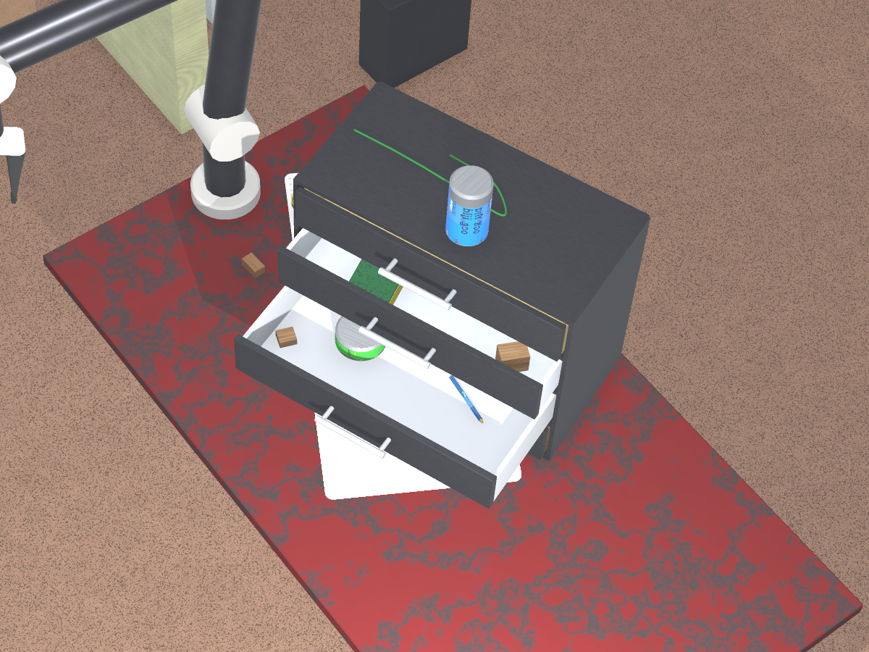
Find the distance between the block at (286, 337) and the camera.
About 10.9 ft

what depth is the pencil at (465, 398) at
About 10.8 ft

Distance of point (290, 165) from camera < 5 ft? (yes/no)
No

